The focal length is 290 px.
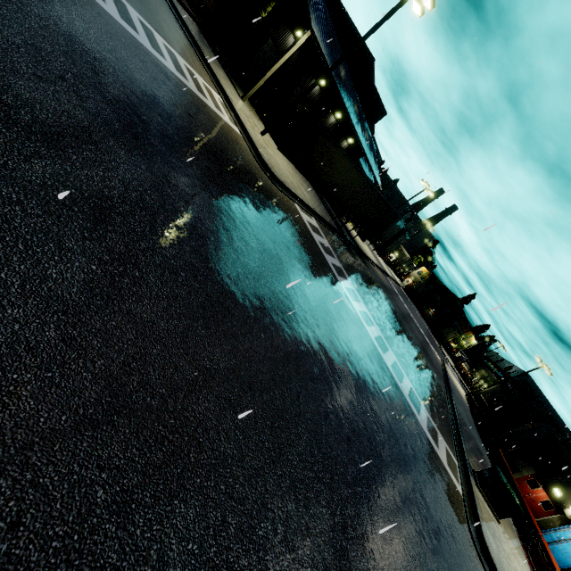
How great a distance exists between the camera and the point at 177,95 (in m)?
9.03

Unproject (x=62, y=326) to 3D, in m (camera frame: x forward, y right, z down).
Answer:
(2.62, -2.04, 0.38)

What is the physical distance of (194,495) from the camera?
109 inches

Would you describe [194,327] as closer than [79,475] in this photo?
No

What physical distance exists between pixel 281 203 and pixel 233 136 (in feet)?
11.3

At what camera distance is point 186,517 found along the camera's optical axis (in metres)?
2.60

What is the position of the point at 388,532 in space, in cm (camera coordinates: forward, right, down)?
(523, 189, 452)

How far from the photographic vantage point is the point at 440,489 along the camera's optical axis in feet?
29.6

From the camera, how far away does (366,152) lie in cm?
2873

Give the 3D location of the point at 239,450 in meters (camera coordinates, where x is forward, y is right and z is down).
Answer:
(3.49, -0.56, 2.01)

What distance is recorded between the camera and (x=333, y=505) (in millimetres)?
4367

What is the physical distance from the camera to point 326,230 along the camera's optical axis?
1903cm

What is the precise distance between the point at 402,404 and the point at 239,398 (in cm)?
911

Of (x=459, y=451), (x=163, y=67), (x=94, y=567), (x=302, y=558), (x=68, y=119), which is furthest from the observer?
(x=459, y=451)

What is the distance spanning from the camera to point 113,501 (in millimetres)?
2236

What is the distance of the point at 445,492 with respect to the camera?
9.28m

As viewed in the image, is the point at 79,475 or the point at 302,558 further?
the point at 302,558

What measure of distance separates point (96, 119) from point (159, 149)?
1.34 meters

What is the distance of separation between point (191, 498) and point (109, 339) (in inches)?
68.6

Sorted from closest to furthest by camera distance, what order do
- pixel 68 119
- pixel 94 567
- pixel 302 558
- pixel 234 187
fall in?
1. pixel 94 567
2. pixel 302 558
3. pixel 68 119
4. pixel 234 187

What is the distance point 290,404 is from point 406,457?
5447mm

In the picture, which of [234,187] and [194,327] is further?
[234,187]

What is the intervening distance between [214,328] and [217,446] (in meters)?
1.63
